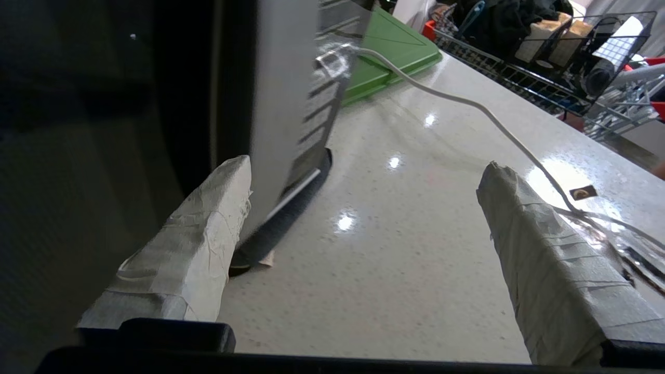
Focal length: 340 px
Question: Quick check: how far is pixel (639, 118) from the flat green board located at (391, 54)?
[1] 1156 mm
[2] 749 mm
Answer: [2]

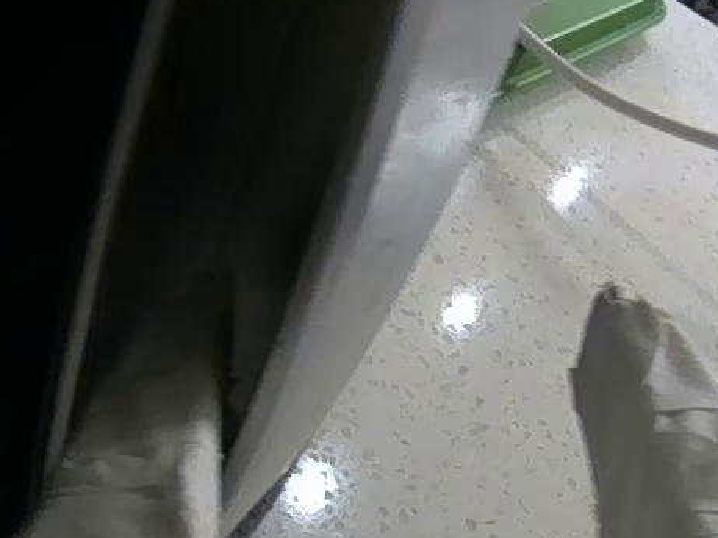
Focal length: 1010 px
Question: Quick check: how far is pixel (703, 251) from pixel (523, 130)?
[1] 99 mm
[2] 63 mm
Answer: [1]

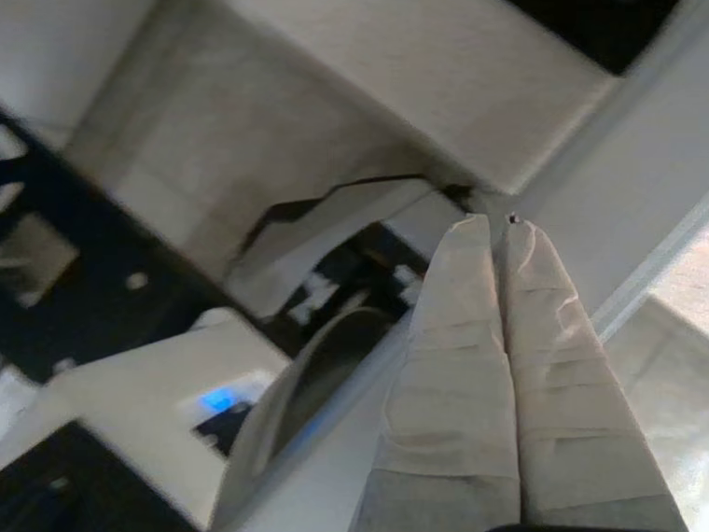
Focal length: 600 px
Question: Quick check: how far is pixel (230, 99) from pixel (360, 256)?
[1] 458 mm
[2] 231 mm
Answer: [1]

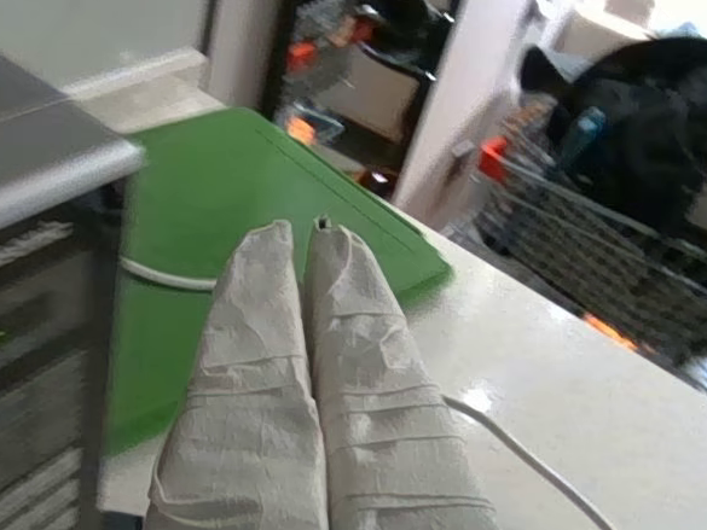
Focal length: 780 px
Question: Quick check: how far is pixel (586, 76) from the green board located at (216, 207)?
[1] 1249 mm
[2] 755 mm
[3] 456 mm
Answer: [2]

